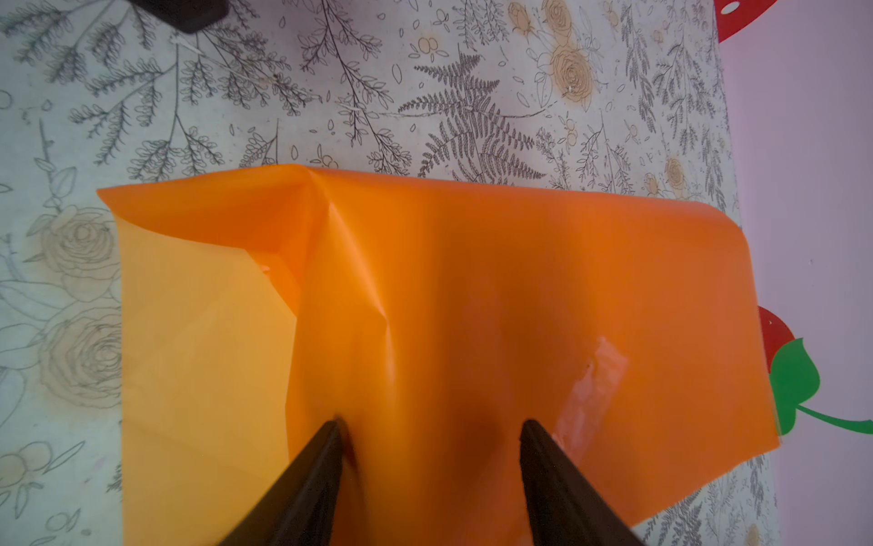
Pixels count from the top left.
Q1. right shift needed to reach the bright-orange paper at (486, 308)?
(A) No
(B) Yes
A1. (B) Yes

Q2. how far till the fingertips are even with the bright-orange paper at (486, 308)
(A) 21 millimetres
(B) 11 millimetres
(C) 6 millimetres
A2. (A) 21 millimetres

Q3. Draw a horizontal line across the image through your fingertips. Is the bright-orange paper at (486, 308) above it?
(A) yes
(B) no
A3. (A) yes

